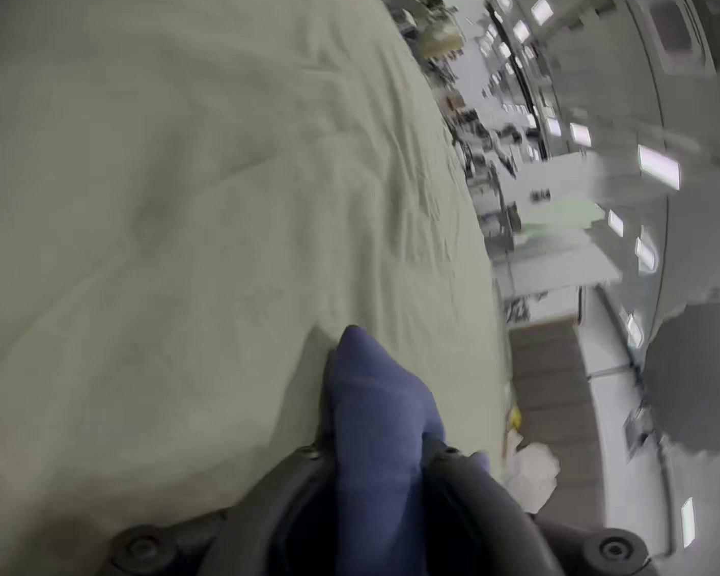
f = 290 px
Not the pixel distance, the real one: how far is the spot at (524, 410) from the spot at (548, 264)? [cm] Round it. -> The distance is about 271 centimetres.
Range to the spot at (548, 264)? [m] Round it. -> The camera is 2.96 metres from the spot at (548, 264).
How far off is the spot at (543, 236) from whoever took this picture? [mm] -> Somewhere near 3560 millimetres.
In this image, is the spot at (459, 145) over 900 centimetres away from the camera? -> no
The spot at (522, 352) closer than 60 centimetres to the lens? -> no
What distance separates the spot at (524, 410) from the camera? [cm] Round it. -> About 93 centimetres.
